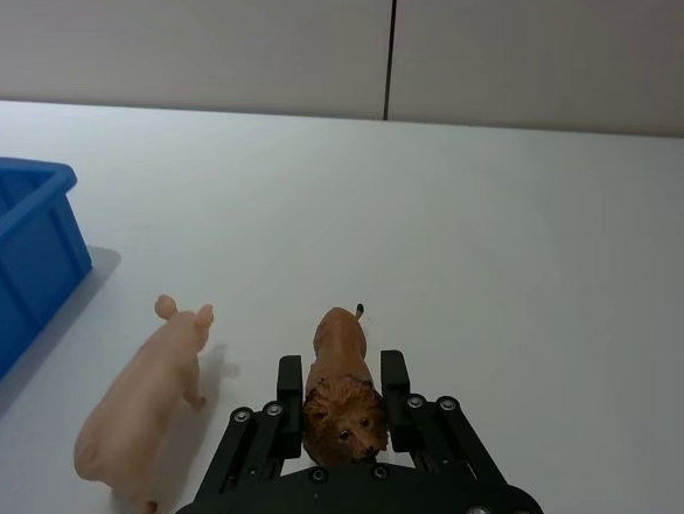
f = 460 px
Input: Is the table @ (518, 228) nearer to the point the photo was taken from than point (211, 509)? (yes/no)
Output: No.
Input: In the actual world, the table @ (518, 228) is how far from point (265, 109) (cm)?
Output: Approx. 31.0 cm.
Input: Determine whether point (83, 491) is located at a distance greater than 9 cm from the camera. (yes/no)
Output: Yes.
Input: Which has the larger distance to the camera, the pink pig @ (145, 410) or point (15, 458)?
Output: Point (15, 458).
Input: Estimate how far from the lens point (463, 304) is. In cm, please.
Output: Approx. 28.8 cm.
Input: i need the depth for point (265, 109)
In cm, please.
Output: Approx. 51.5 cm.
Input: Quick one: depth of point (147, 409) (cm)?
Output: Approx. 17.5 cm.
